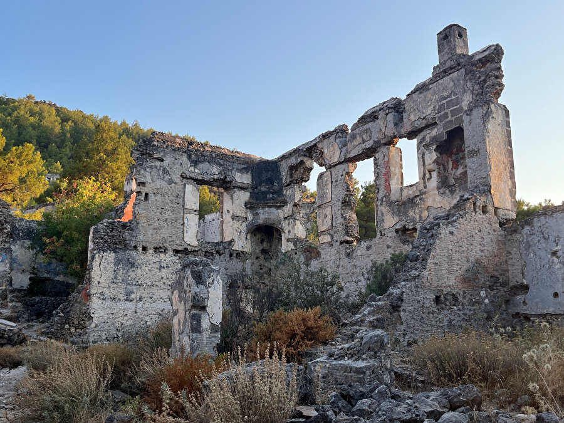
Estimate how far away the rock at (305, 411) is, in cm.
492.6
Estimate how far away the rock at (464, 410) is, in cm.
453.1
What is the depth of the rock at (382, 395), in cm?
513.3
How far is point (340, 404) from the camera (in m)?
4.930
